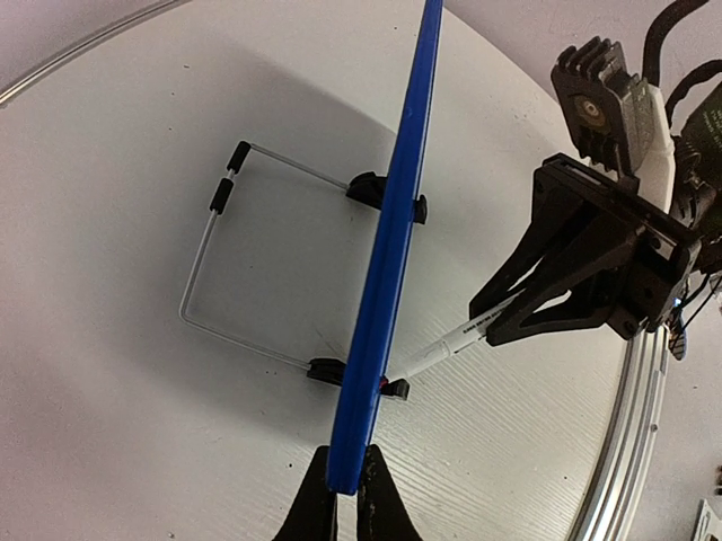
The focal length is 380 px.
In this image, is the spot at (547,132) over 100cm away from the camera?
no
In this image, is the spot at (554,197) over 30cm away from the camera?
no
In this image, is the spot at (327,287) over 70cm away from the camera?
no
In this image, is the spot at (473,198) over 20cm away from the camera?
yes
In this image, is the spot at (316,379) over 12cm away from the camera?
yes
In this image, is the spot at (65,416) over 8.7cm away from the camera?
yes
